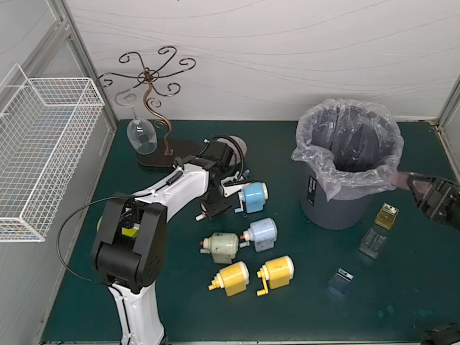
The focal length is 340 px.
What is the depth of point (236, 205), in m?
0.978
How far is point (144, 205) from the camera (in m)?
0.541
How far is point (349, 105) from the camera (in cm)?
88.2
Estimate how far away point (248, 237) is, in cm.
88.2
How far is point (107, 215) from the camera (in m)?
0.522
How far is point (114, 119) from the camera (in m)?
1.233
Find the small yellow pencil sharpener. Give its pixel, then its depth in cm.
(234, 279), 80.4 cm
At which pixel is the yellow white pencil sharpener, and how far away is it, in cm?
(274, 274), 81.1 cm
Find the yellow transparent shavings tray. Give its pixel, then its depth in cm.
(387, 215), 99.8 cm
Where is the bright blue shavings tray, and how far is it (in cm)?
(341, 282), 87.8 cm
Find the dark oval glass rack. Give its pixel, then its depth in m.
(163, 157), 1.116 m
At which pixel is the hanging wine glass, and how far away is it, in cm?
(142, 136), 91.1 cm
